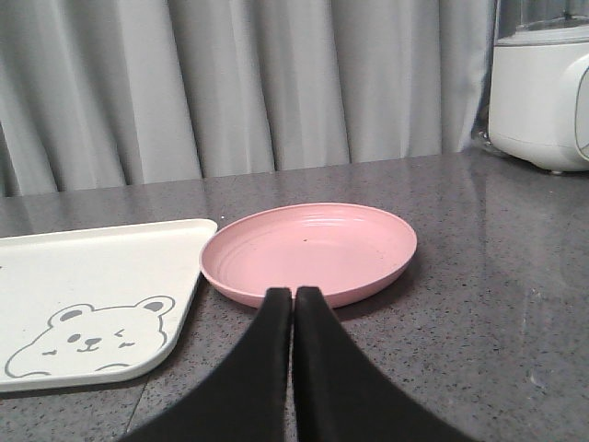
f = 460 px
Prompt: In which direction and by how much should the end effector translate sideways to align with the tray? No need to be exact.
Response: 7 in to the left

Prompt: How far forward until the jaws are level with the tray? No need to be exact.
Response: 11 in

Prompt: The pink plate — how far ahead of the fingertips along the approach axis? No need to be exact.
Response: 12 in

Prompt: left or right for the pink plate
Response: right

